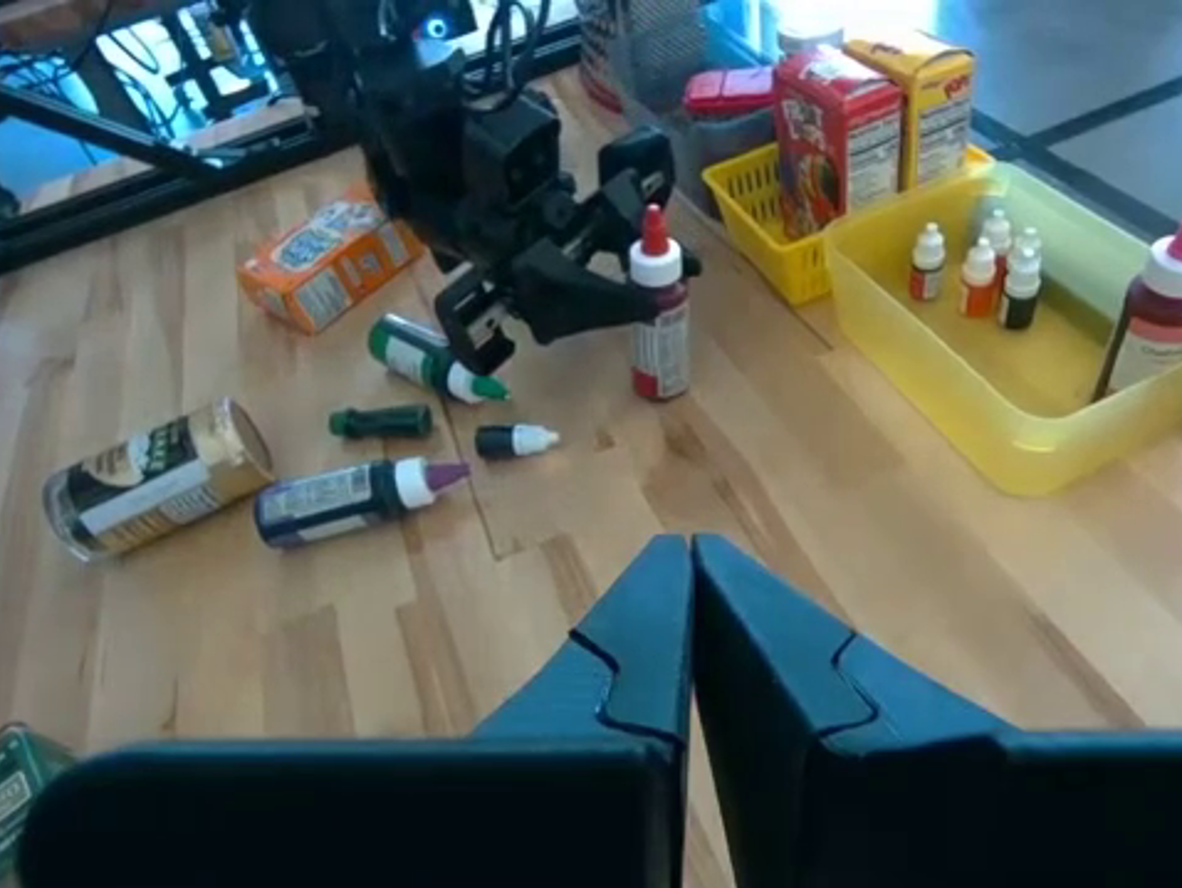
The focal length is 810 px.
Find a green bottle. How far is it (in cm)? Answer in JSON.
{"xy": [409, 347], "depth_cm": 51.3}
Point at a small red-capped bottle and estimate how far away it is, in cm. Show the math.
Position in the image: (661, 372)
Edges: (658, 208), (662, 399)
Size in the image = √((662 − 658)² + (399 − 208)²) = 191 px
Actual size ≈ 11.0 cm
Distance from the camera = focal length × actual size / size in the image = 810 × 11.0 / 191 = 46.6 cm
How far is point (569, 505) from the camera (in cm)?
44.3
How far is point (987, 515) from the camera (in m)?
0.39
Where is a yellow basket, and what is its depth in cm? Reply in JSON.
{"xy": [743, 181], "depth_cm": 54.3}
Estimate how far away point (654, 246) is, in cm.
42.0
